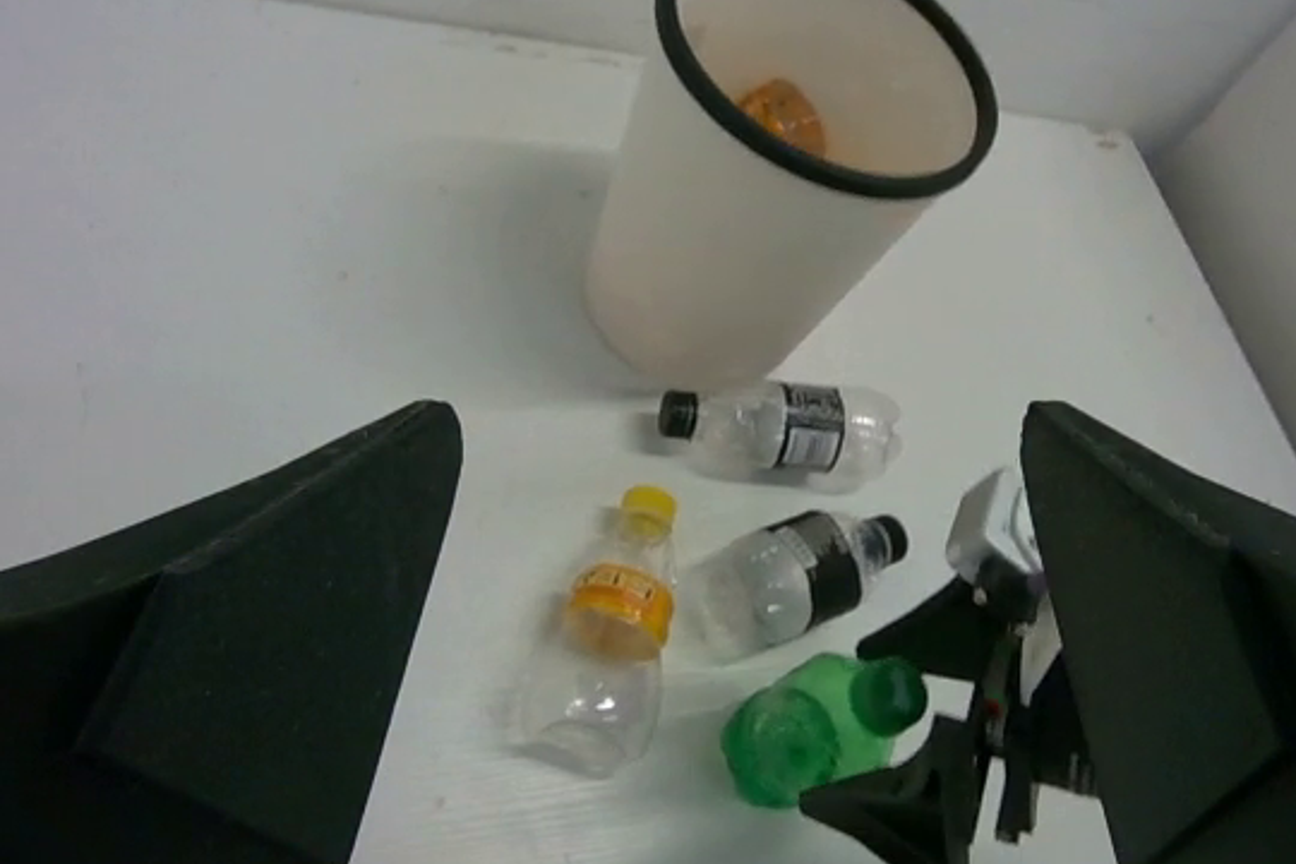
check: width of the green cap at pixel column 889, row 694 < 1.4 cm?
no

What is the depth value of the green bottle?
About 44.1 cm.

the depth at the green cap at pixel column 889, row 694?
40.7 cm.

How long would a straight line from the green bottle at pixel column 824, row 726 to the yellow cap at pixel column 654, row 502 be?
15.9 cm

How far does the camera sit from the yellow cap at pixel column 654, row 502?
Looks like 53.8 cm.

